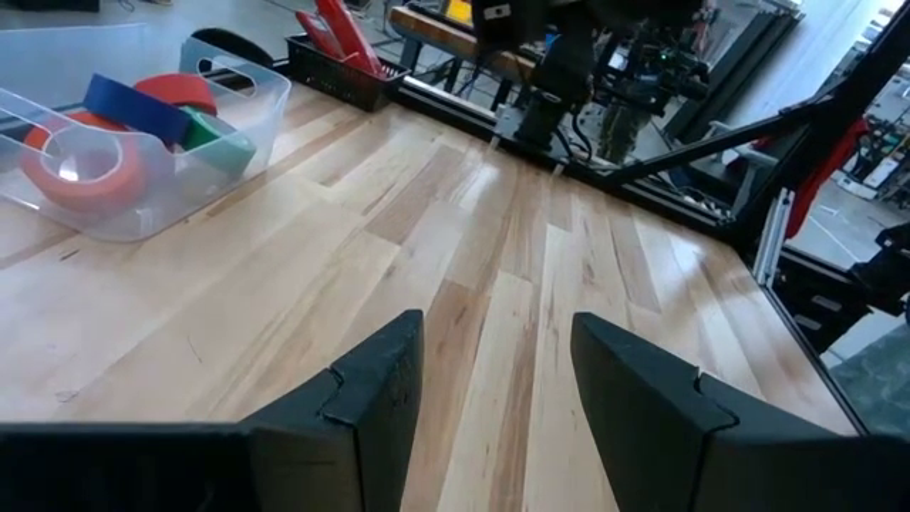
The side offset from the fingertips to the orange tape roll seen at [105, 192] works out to 225 mm left.
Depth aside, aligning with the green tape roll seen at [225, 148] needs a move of 190 mm left and 16 mm up.
